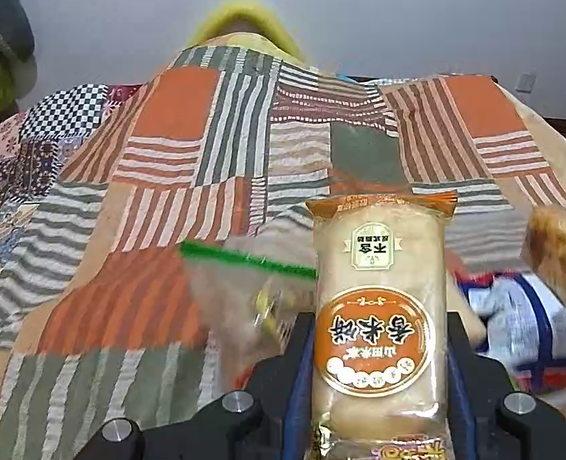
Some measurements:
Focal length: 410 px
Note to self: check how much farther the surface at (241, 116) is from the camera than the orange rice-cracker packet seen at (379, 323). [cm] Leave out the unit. 50.2
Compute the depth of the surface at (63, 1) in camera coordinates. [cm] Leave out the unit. 123.5
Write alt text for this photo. A black gripper at a wrapped snack, with other packets and a striped patchwork cloth behind it.
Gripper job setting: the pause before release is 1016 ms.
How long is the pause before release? 1016 ms
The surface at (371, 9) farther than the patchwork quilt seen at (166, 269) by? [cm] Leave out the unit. 98.2
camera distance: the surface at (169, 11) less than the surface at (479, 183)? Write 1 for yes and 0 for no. 0
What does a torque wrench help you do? It helps you tighten a bolt or nut to a set torque.
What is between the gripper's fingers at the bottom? It is a clear and orange snack packet with Chinese writing, seen upside down.
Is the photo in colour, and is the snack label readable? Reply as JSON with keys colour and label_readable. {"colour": true, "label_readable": true}
